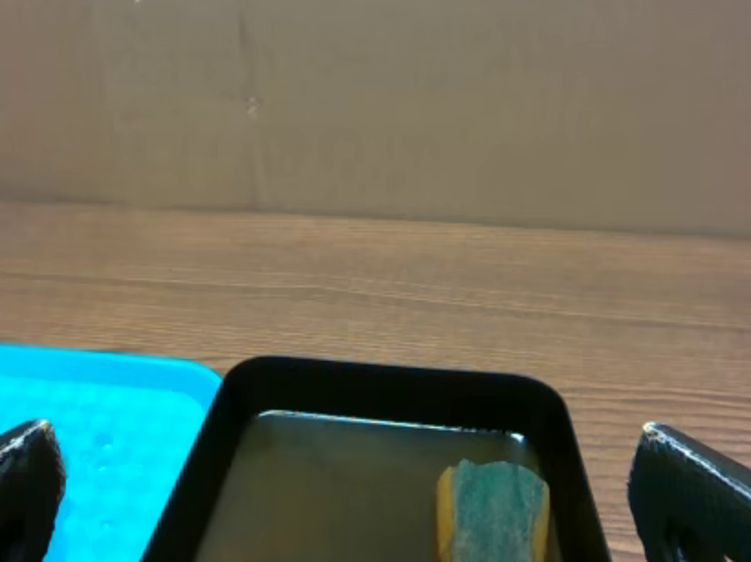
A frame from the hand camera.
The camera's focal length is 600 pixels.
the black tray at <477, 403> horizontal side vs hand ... right
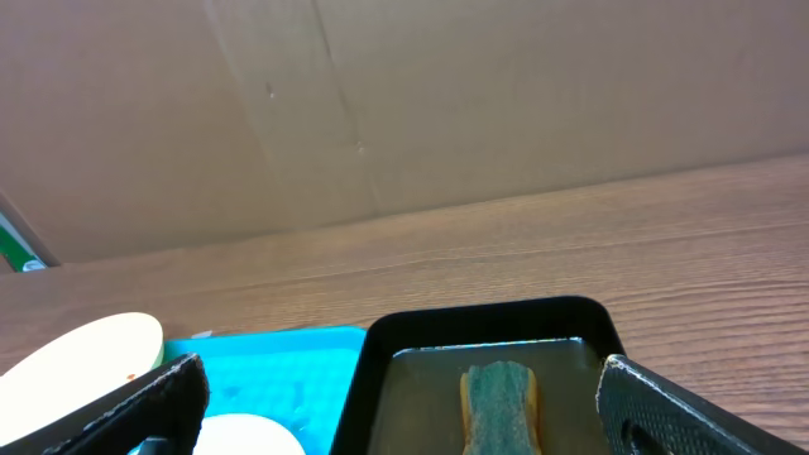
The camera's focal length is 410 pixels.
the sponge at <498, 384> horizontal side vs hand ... right
